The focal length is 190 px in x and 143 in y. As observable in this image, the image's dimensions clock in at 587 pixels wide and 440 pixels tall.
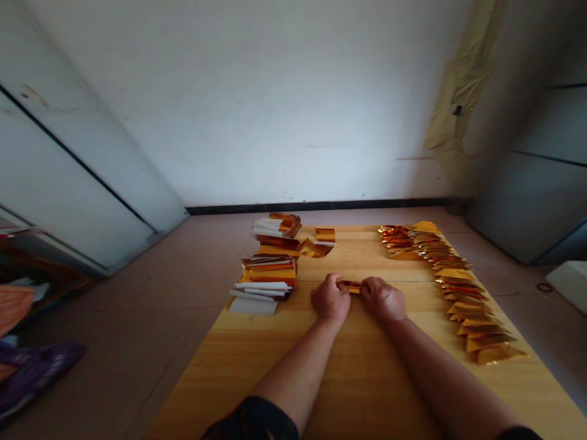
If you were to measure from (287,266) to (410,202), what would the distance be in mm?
1633

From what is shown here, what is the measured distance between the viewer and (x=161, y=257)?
1.650 m

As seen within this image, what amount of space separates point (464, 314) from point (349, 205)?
1518mm

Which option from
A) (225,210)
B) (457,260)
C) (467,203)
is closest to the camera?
(457,260)

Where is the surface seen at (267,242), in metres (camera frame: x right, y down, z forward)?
(-0.077, 0.096, 0.666)

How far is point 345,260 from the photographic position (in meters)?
0.529

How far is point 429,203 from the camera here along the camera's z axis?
1535 mm

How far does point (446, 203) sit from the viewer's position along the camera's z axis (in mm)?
1428

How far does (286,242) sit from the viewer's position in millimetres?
667

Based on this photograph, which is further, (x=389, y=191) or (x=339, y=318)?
(x=389, y=191)

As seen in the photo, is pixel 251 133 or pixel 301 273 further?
pixel 251 133

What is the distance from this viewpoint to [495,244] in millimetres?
1076

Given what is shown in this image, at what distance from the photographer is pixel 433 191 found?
4.727 ft

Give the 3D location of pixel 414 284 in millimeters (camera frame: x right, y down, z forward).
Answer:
(287, 209, 413)

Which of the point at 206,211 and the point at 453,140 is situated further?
the point at 206,211

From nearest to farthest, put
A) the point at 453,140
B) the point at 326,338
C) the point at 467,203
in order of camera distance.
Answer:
the point at 326,338 < the point at 453,140 < the point at 467,203

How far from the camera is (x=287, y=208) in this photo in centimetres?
186.0

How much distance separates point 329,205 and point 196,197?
1175 mm

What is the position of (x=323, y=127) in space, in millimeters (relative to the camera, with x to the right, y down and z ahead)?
(217, -892, 1369)

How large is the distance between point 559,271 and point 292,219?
4.505 ft

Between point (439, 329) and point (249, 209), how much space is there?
183.7cm

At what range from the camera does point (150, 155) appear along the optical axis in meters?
1.733

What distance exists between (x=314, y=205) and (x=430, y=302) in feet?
4.940
